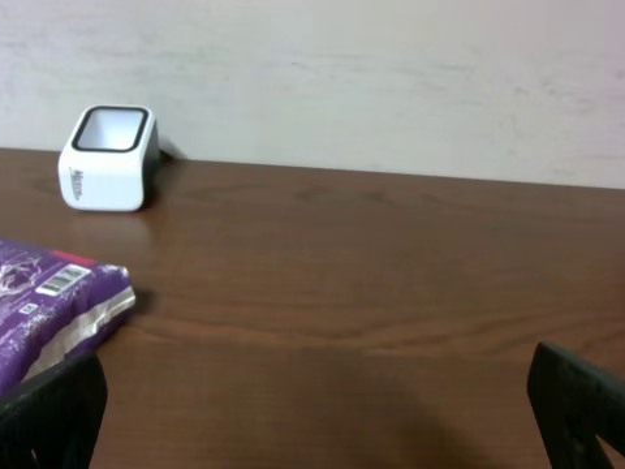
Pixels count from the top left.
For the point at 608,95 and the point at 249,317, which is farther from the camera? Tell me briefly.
That's the point at 608,95.
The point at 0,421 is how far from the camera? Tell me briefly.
It's about 66 millimetres away.
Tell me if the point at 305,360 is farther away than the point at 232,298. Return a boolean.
False
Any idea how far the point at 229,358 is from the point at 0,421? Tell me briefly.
Around 245 millimetres.
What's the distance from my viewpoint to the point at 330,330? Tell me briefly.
Somewhere near 334 millimetres.
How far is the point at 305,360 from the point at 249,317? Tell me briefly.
approx 62 millimetres
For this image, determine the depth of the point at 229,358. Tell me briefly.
Close to 303 millimetres.
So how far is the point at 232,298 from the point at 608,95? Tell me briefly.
They're about 546 millimetres apart.
